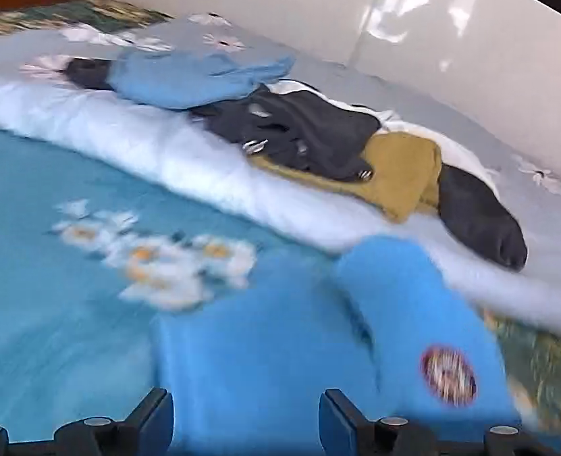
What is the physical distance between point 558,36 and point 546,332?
4.908 ft

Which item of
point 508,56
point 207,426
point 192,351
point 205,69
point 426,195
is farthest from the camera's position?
point 508,56

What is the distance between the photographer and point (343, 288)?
0.443m

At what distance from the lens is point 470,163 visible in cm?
72.2

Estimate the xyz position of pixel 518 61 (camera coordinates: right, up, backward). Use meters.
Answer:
(0.885, 0.633, -1.662)

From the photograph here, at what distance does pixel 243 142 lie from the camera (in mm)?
600

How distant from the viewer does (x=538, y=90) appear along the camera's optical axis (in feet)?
5.519

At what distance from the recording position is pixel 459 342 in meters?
0.419

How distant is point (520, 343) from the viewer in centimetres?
53.7

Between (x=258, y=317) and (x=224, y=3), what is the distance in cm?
169.5

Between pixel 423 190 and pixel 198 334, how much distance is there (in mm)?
433

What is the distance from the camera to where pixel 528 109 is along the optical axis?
1.721 m

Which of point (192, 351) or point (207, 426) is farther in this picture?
point (192, 351)

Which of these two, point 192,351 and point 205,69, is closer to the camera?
point 192,351

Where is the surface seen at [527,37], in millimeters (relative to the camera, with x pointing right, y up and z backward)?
(915, 721, -1617)

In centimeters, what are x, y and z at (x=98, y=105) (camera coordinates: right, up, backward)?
(-22.4, 15.6, -58.9)

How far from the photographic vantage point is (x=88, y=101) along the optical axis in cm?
58.8

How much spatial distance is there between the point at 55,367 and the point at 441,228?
19.73 inches

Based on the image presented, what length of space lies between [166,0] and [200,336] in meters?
1.794

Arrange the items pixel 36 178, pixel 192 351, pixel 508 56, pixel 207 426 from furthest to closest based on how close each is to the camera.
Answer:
pixel 508 56
pixel 36 178
pixel 192 351
pixel 207 426

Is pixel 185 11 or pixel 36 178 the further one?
pixel 185 11

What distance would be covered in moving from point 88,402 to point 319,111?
0.497 m

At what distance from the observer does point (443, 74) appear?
1.745 metres
